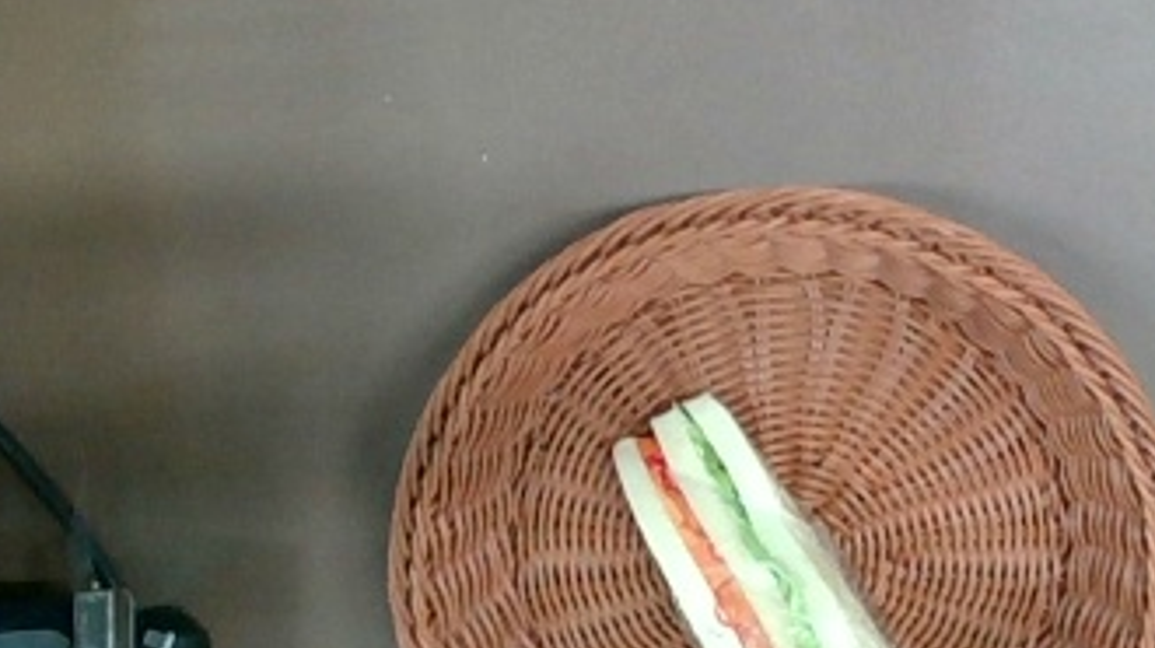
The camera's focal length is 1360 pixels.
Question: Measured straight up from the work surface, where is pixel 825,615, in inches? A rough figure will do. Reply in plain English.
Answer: Its height is 4 inches.

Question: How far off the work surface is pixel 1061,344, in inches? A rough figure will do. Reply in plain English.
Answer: Its height is 2 inches.

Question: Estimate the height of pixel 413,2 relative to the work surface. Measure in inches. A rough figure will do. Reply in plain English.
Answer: It's 0 inches up.

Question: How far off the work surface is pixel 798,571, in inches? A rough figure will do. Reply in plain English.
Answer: Its height is 3 inches.

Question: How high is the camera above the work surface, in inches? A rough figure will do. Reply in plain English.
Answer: The camera is at 21 inches.

